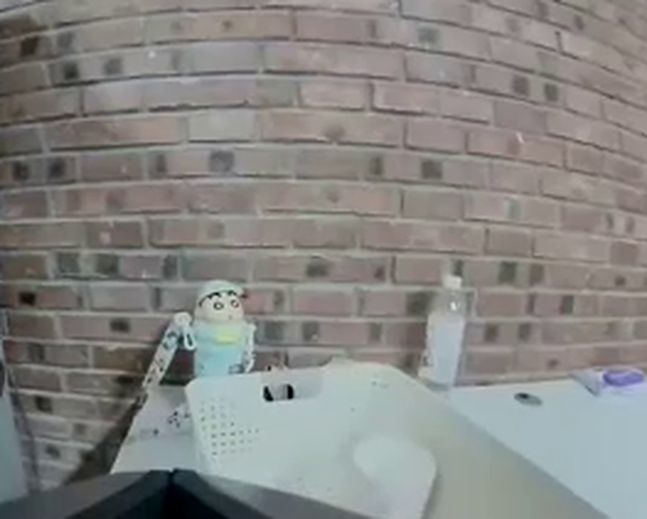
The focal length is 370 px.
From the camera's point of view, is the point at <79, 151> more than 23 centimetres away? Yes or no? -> yes
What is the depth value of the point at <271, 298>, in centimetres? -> around 64.4 centimetres
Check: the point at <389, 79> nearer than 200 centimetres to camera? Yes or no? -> yes
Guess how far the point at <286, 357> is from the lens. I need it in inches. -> around 26.1 inches
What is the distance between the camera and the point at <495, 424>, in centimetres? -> around 64.0 centimetres
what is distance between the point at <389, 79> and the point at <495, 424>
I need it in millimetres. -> around 608 millimetres
